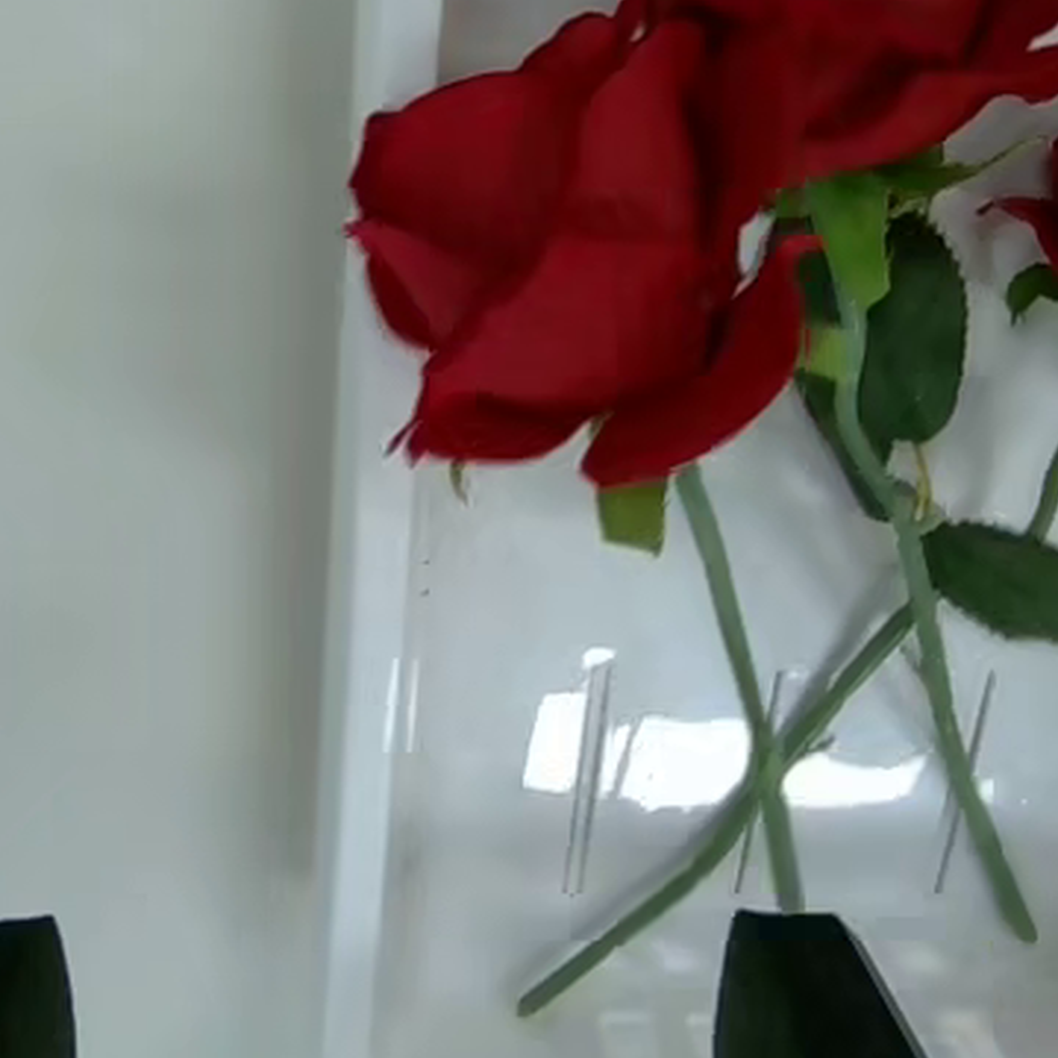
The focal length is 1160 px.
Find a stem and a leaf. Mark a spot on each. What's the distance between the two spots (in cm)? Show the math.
Stem: at (765, 765), depth ≈ 31.5 cm
Leaf: at (1000, 583), depth ≈ 27.0 cm
Offset in the image plane ≈ 7.0 cm
Depth offset = 31.5 - 27.0 = 4.5 cm
Straight-line distance = √(offset in the image plane² + depth offset²) = √(7.0² + 4.5²) = 8.3 cm
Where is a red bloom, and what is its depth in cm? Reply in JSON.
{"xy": [595, 221], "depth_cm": 17.6}
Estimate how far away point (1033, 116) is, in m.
0.264
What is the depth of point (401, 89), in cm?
23.1
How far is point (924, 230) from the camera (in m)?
0.256
